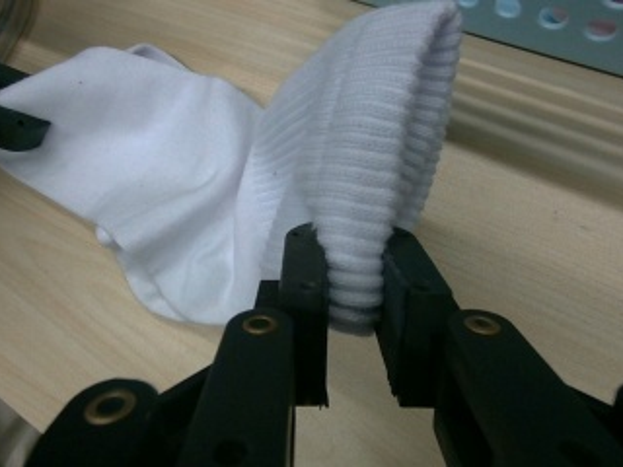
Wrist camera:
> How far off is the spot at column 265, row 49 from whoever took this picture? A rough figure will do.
19cm
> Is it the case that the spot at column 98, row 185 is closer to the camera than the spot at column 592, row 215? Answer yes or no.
no
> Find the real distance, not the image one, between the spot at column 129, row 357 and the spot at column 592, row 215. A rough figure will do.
19cm
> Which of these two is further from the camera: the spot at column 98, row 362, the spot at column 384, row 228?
the spot at column 98, row 362
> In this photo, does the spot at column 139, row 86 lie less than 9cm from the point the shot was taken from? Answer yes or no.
no
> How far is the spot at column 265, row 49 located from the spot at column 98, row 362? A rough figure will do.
16cm
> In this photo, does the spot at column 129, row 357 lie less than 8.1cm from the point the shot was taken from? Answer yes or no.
no
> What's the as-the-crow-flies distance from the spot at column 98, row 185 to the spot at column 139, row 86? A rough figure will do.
5cm
